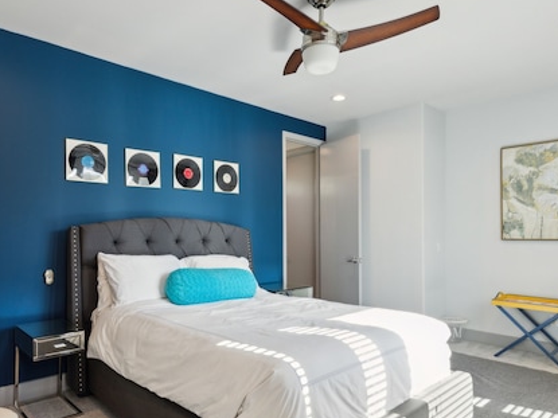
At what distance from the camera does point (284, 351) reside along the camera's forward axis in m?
1.61

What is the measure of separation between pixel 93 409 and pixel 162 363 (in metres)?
1.07

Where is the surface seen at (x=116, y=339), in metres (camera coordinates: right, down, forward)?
(-1.04, 0.83, 2.40)

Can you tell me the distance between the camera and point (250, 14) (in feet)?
8.42

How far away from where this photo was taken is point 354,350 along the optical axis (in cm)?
176

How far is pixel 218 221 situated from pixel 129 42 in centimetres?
182

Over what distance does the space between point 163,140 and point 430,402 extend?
9.59ft

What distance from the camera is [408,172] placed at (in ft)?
14.7

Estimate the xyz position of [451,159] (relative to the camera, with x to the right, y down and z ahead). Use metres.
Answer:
(1.99, -0.57, 4.78)

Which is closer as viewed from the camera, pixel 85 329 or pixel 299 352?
pixel 299 352

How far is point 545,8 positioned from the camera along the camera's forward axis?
2651 millimetres

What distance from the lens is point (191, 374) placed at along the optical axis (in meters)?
1.79

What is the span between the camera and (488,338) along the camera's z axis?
171 inches

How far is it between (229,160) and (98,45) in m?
1.64

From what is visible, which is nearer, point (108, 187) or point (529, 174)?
point (108, 187)

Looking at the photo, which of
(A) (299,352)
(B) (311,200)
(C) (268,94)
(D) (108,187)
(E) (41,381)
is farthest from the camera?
(B) (311,200)

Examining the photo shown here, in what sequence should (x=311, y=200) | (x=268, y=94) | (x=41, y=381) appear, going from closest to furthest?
1. (x=41, y=381)
2. (x=268, y=94)
3. (x=311, y=200)

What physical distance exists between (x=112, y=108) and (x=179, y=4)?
1.20 m

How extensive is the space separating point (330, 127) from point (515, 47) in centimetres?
241

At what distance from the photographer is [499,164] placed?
443 cm

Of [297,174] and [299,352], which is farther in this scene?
[297,174]

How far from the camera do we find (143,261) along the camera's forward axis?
2925mm

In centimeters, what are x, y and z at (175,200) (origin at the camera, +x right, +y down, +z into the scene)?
(-99, -7, 368)
